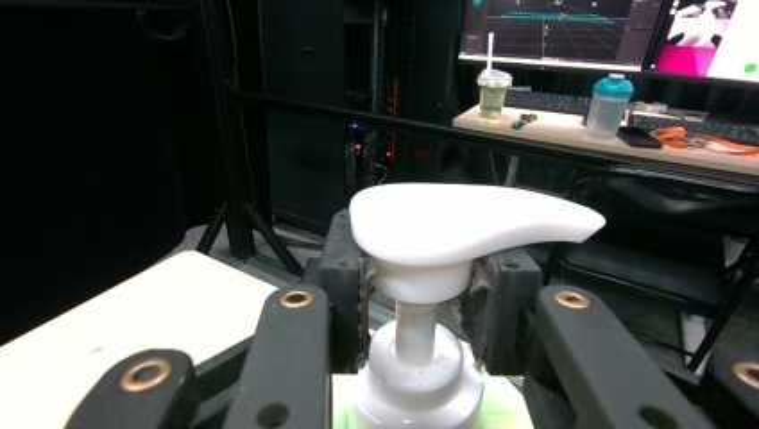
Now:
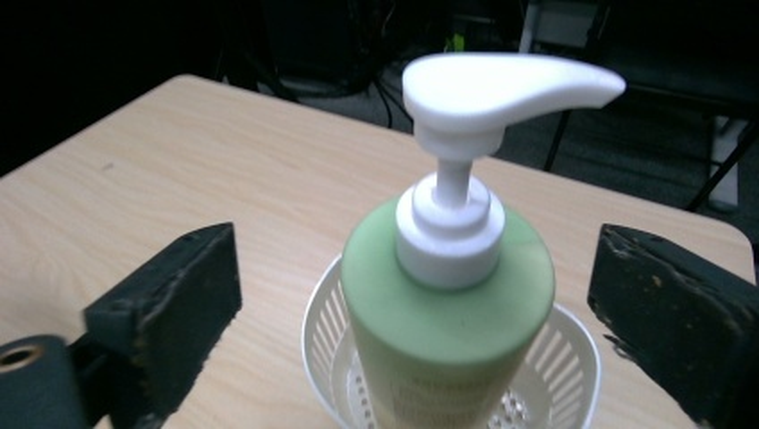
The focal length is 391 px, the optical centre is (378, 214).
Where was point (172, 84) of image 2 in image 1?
[176, 260]
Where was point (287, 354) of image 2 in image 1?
out of view
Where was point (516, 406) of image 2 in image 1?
out of view
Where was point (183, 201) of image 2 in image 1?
hidden
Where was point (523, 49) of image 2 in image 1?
hidden
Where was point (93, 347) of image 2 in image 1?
on the gripper
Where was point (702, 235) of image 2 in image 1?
out of view
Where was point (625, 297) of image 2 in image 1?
on the gripper
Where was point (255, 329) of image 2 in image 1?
out of view
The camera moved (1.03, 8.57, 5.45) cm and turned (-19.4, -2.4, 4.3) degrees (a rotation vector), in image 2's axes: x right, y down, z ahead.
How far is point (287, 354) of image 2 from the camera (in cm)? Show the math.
In image 1: out of view, so can't triangulate
Estimated depth ≈ 31.6 cm
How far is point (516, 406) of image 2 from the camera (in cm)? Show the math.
In image 1: out of view, so can't triangulate
Estimated depth ≈ 27.2 cm
